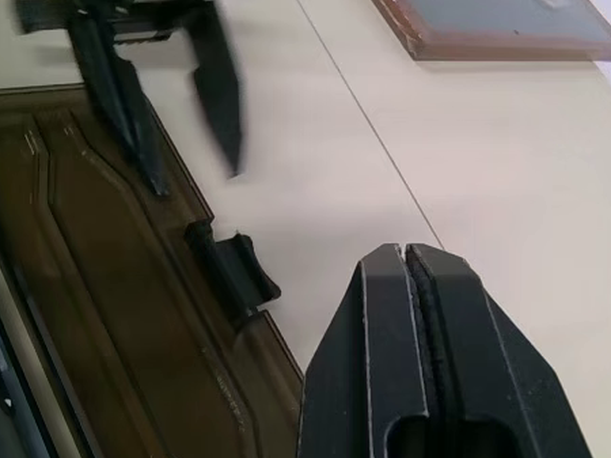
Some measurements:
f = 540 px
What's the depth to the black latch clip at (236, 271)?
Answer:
I'd say 0.231 m.
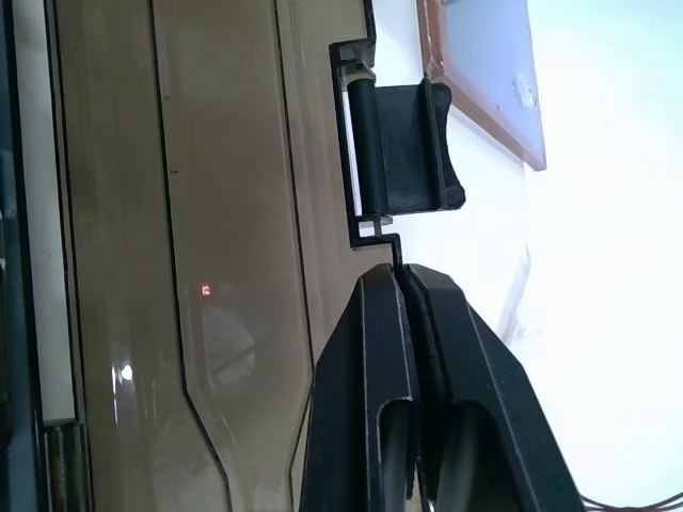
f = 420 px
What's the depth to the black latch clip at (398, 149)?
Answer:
I'd say 0.102 m.
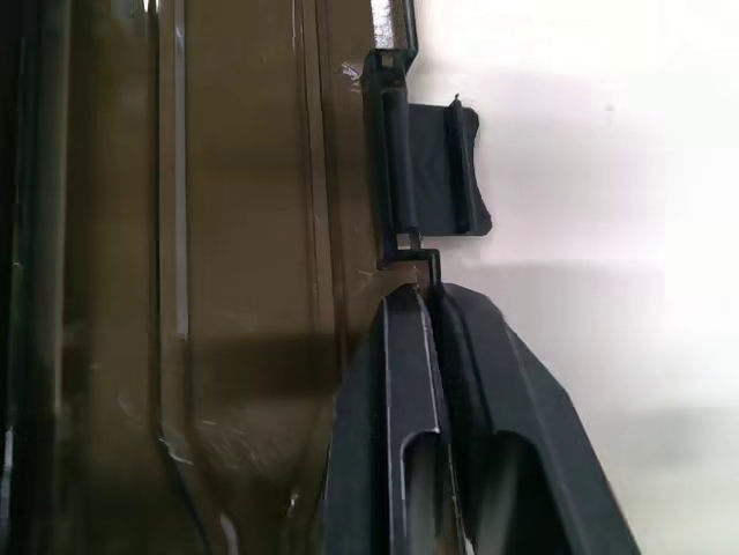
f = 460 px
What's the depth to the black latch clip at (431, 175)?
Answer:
I'd say 0.106 m.
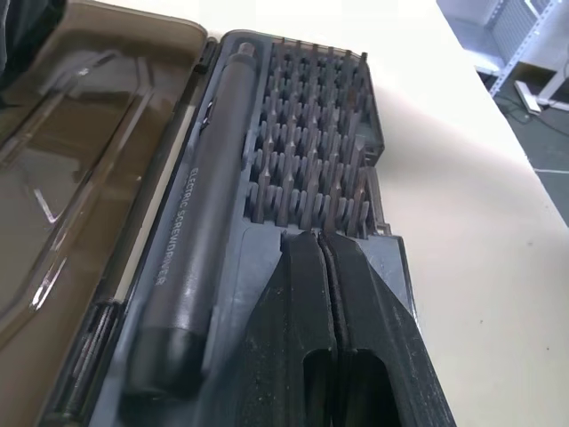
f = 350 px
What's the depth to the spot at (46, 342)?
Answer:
I'd say 0.092 m.
